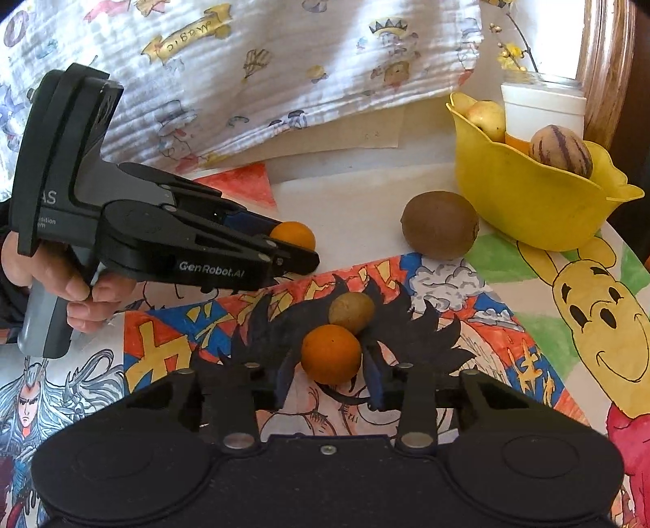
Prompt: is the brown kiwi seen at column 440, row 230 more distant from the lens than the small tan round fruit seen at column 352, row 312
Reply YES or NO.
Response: YES.

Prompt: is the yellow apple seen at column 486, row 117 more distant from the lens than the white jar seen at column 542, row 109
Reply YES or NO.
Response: YES.

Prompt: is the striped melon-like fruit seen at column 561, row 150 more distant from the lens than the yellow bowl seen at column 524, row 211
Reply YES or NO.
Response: NO.

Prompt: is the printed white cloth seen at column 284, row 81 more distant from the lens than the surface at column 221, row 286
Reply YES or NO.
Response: YES.

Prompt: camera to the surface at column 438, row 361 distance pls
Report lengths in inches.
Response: Approximately 6.8 in.

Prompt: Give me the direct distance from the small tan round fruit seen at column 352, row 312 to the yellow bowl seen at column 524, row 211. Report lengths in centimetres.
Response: Approximately 16.7 cm.

